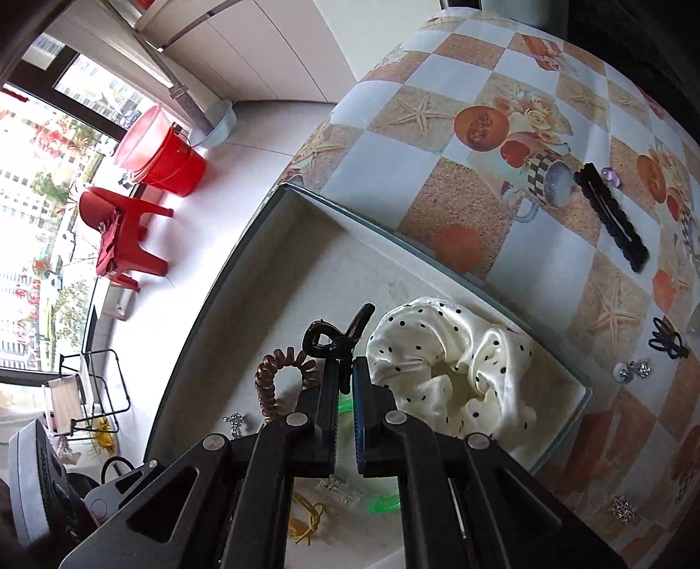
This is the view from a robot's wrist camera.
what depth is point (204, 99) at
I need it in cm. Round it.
103 cm
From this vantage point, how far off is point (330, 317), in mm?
165 mm
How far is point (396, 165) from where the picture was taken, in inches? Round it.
7 in
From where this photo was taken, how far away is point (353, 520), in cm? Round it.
14 cm
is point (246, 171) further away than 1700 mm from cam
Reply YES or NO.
NO
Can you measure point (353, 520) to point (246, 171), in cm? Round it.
123 cm
